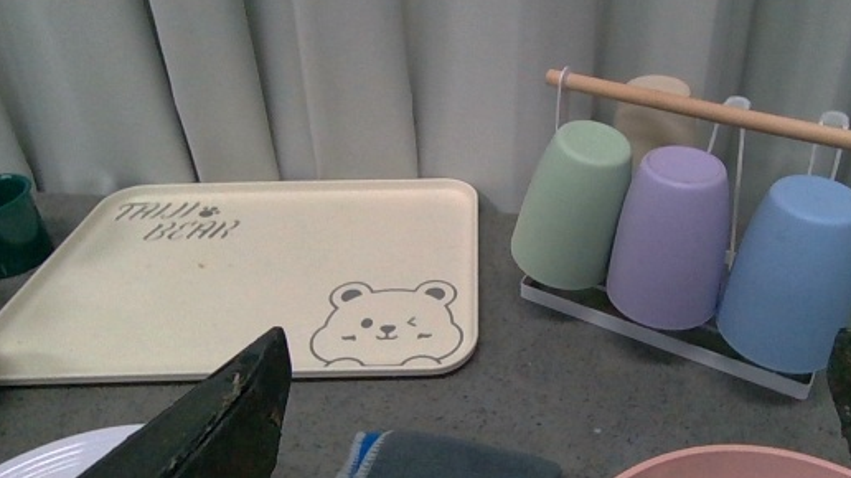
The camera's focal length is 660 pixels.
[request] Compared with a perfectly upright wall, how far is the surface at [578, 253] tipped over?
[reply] ~2°
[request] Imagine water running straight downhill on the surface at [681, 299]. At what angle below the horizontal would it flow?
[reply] ~88°
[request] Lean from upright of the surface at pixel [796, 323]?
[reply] ~4°
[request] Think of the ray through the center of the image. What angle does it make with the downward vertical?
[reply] ~56°
